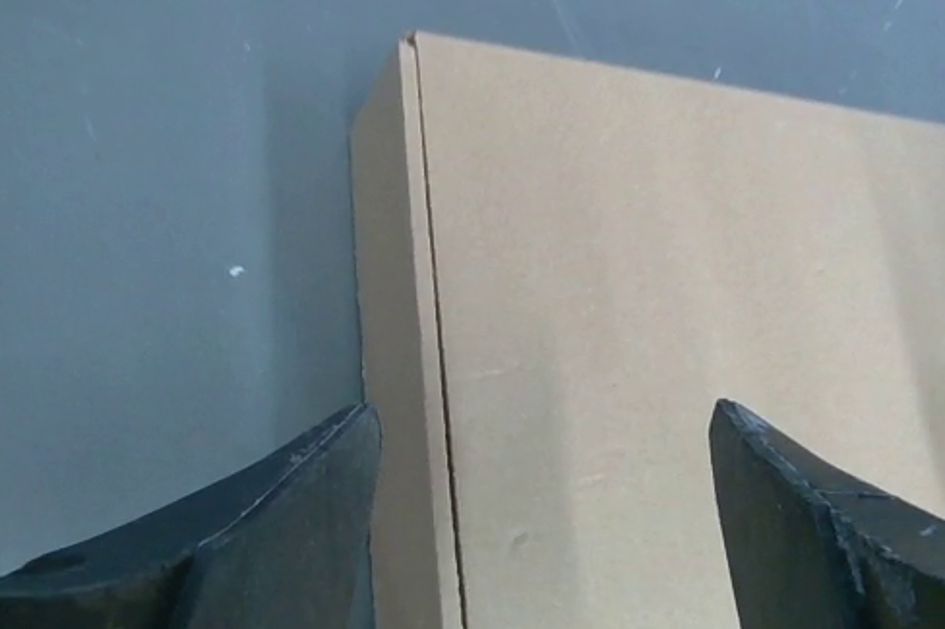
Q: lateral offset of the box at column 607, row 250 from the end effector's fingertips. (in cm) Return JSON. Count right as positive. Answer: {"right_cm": 1.9}
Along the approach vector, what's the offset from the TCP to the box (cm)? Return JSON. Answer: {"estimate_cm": 8.3}
